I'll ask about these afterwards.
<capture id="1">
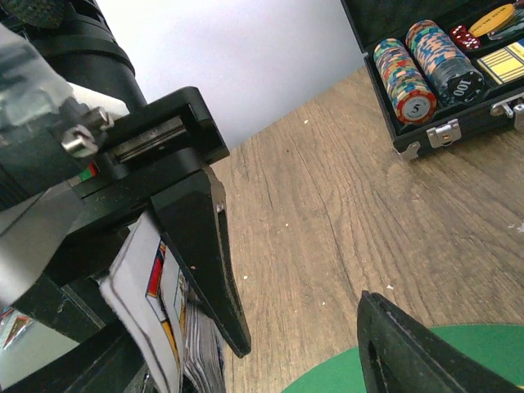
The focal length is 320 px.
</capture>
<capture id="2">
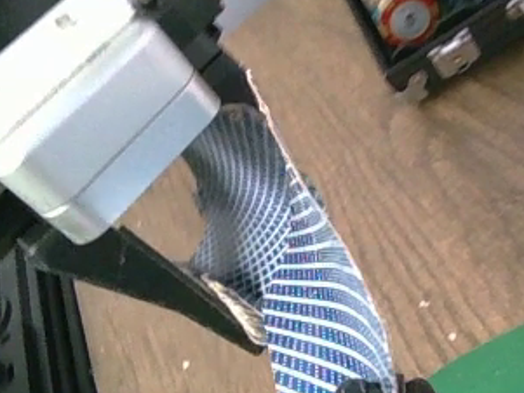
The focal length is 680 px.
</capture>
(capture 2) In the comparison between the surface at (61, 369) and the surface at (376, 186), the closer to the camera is the surface at (376, 186).
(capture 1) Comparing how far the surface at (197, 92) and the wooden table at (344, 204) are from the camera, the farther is the wooden table at (344, 204).
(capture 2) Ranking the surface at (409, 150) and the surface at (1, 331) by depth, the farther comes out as the surface at (1, 331).
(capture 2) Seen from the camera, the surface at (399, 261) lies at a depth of 0.384 metres.
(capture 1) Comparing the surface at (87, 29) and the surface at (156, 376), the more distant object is the surface at (87, 29).
